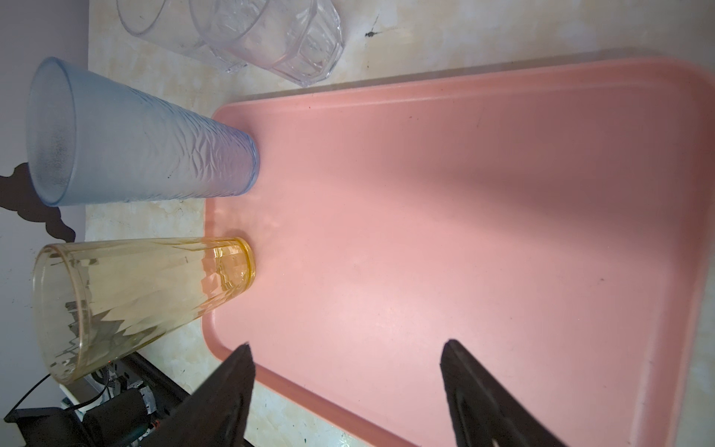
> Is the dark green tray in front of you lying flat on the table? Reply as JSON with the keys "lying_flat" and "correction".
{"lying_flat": true, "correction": "The tray is pink, not dark green."}
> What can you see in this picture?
A tray lies on a pale mottled surface with some see-through drinking glasses beside it, and dark gripper fingers show at the bottom edge.
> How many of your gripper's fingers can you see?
Two gripper fingers are visible.
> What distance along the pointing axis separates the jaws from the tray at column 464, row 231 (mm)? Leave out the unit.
91
